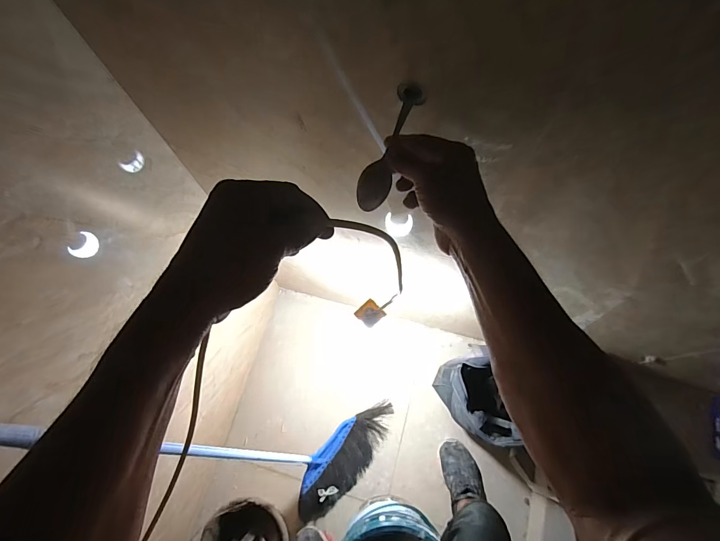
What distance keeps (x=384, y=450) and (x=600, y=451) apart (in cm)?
104.5

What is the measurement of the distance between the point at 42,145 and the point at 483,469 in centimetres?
131.7

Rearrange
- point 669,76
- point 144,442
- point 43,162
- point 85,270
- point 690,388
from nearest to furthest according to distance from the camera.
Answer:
1. point 144,442
2. point 669,76
3. point 43,162
4. point 85,270
5. point 690,388

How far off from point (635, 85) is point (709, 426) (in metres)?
1.238

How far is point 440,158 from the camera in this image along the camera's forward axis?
0.377m

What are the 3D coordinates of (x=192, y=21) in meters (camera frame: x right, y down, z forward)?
(-0.184, -0.273, 0.414)

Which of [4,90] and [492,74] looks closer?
[492,74]

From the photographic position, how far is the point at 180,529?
1065 millimetres

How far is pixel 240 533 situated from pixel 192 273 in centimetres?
113.3

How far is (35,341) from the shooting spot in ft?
1.667

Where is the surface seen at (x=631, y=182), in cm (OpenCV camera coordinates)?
(31.5, -10.1, 43.6)

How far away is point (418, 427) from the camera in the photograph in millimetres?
1242

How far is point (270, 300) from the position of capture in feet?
4.346

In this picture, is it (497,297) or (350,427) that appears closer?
(497,297)

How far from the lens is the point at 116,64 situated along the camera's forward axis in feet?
1.699

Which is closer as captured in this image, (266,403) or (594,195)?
(594,195)

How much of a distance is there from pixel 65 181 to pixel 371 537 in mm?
900

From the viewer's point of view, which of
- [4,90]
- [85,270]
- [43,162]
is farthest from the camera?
[85,270]

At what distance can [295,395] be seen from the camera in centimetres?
129.1

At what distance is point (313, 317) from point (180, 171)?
74.4 cm

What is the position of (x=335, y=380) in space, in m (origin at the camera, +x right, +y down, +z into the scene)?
(-0.084, 0.383, 1.307)

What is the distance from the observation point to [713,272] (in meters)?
1.169

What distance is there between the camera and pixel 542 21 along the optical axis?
305mm
